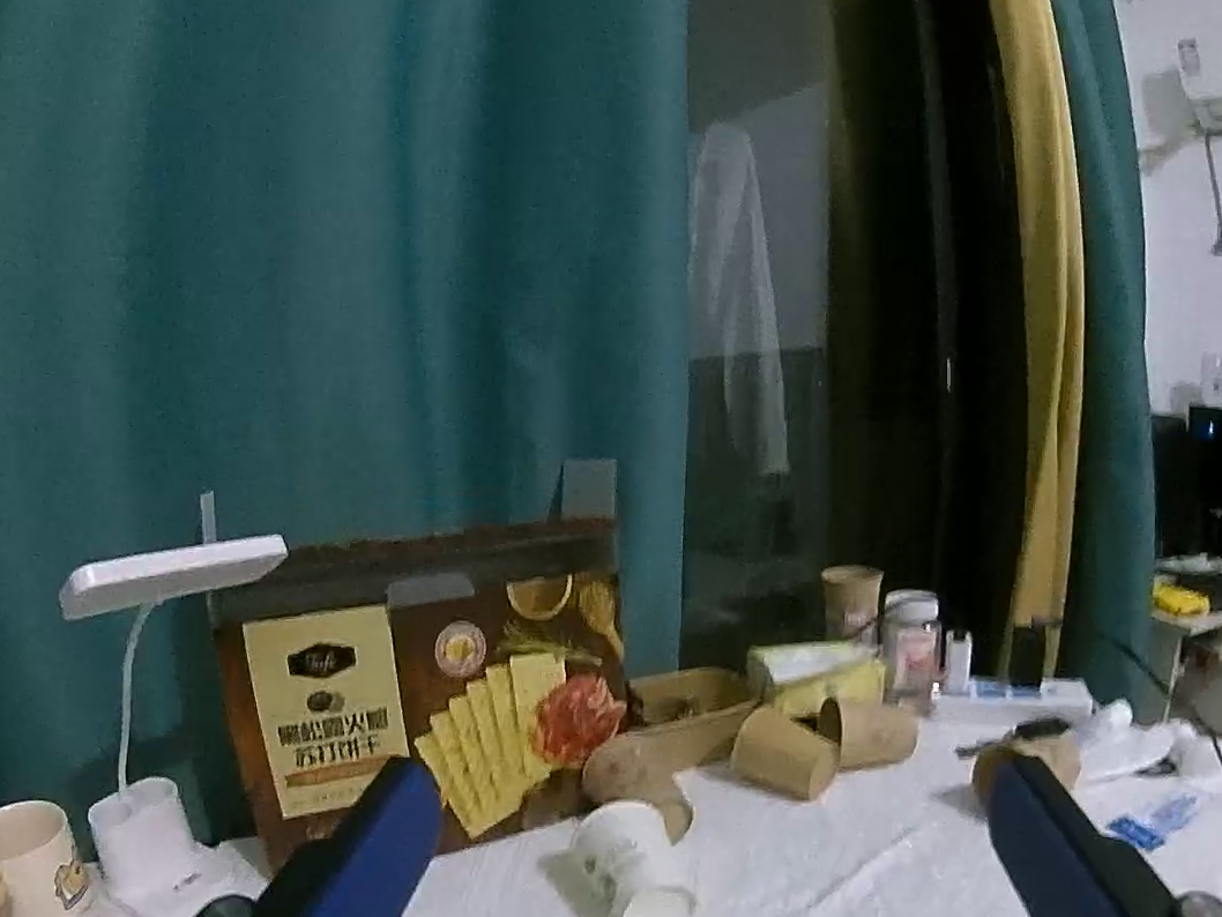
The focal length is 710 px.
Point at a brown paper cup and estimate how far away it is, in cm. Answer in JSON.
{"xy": [787, 758], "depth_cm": 61.6}
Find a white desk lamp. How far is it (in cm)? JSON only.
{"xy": [139, 826], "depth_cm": 38.0}
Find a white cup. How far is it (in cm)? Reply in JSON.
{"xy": [626, 857], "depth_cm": 44.4}
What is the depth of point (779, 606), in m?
1.58
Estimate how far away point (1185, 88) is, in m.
1.50
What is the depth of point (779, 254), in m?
1.50
